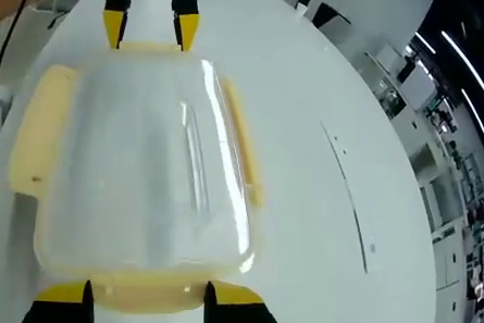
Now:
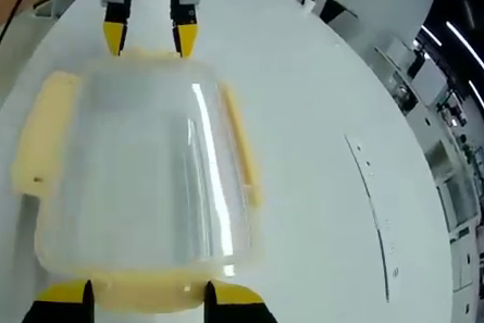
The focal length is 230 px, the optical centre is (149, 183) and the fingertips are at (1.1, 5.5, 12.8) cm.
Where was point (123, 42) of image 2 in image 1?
[122, 33]
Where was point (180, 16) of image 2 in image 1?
[181, 6]
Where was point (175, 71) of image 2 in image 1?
[175, 63]
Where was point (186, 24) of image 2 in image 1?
[187, 14]
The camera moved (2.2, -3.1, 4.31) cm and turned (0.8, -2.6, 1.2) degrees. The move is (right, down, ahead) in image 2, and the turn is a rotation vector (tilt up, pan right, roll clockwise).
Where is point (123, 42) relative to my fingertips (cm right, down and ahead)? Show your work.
Match in image 1: (122, 33)
Lens distortion: too large to triangulate
Depth by eye: about 20.2 cm
Right of the camera: about -2.7 cm
Down from the camera: about -14.3 cm
Offset = (right, down, depth) - fingertips = (-2.7, -14.3, 20.2) - (1.1, 5.5, 12.8) = (-3.8, -19.8, 7.4) cm
Between the fingers? no
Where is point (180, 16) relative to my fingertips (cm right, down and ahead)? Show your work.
Match in image 1: (181, 6)
Lens distortion: too large to triangulate
Depth by eye: about 18.1 cm
Right of the camera: about 2.9 cm
Down from the camera: about -16.3 cm
Offset = (right, down, depth) - fingertips = (2.9, -16.3, 18.1) - (1.1, 5.5, 12.8) = (1.8, -21.8, 5.3) cm
Between the fingers? no
